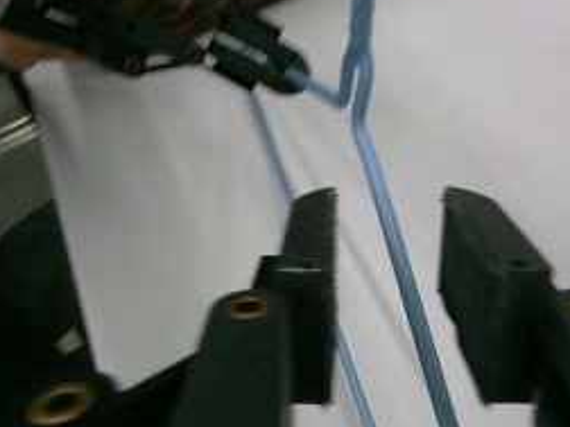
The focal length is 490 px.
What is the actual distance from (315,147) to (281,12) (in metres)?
0.141

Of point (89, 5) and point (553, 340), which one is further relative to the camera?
point (89, 5)

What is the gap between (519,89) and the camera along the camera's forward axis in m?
0.290

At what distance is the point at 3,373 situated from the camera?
12.07 inches

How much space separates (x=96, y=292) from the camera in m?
0.282

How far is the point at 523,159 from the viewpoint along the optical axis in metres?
0.263

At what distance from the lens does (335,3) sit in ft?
1.217

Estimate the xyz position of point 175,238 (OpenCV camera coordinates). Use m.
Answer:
(-0.061, 0.014, 0.289)

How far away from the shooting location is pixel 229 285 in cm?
26.5

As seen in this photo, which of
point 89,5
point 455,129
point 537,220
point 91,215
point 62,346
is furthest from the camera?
point 62,346

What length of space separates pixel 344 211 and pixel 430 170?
0.055 m

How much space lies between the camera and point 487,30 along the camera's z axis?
0.322 meters

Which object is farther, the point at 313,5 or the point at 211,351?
the point at 313,5

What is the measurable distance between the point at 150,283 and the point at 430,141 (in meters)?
0.178

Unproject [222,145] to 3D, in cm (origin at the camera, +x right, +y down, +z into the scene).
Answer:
(-3.8, -4.3, 31.9)

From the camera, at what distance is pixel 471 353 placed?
8.1 centimetres

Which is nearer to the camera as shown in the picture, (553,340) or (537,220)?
(553,340)

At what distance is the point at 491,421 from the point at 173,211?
20.2 centimetres

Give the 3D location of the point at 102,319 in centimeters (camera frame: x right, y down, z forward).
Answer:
(-9.3, 5.5, 27.2)

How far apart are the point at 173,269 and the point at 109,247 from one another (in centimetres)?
4.4

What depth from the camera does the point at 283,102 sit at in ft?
1.072

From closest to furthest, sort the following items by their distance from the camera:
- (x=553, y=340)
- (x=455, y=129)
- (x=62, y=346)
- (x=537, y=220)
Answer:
1. (x=553, y=340)
2. (x=537, y=220)
3. (x=455, y=129)
4. (x=62, y=346)

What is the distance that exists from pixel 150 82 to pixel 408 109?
0.615 feet
